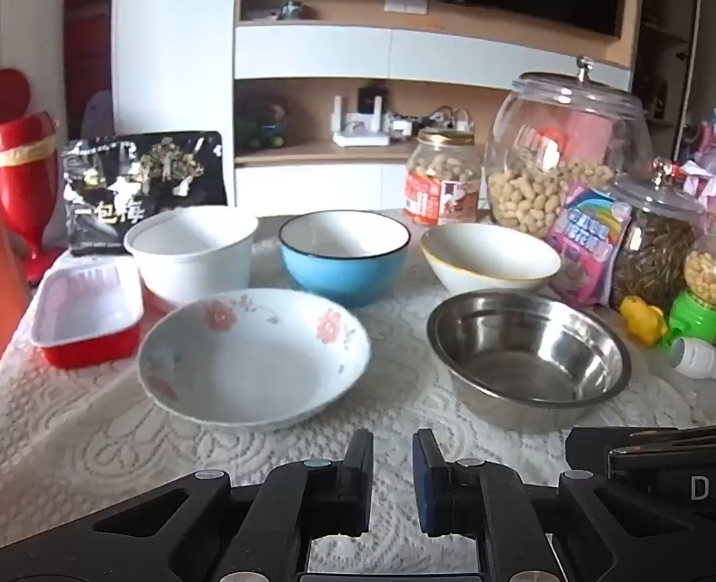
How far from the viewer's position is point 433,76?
1799 millimetres

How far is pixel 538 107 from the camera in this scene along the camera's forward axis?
679 millimetres

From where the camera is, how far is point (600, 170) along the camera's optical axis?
0.641m

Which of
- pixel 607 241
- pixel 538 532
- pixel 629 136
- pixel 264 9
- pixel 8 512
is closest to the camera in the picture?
pixel 538 532

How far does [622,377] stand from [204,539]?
35.3 cm

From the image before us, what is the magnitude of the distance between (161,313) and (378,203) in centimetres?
158.7

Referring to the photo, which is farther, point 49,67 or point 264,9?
point 264,9

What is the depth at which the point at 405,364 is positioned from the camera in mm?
443

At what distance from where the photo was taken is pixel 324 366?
1.385 feet

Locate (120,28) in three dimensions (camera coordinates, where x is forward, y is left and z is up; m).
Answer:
(1.456, 0.867, 0.959)

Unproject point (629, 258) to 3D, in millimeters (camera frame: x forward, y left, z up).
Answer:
(513, -315, 42)

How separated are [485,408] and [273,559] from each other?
0.309 meters

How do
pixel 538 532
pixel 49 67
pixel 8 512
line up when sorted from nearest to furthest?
1. pixel 538 532
2. pixel 8 512
3. pixel 49 67

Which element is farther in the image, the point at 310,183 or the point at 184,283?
the point at 310,183

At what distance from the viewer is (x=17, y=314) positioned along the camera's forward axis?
25.65 inches

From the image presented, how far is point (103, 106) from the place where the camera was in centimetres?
172.4

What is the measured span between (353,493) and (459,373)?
25.8 cm

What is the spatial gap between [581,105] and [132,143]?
24.77 inches

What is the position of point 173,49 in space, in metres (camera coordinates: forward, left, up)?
(1.542, 0.673, 0.873)

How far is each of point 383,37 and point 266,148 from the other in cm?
64.1

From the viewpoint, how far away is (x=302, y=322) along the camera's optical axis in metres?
0.459

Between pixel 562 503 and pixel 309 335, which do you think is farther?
pixel 309 335

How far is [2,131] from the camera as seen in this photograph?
1159 millimetres
